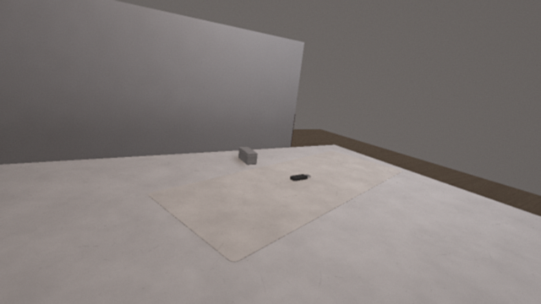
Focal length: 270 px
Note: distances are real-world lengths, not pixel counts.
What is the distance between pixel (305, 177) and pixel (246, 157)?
15.5 cm

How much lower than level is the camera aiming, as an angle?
15 degrees

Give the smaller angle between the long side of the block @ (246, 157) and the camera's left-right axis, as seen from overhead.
63 degrees

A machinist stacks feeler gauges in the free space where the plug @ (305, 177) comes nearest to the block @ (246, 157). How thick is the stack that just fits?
11.2 cm

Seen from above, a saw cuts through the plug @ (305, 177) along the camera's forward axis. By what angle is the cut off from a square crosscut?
35 degrees

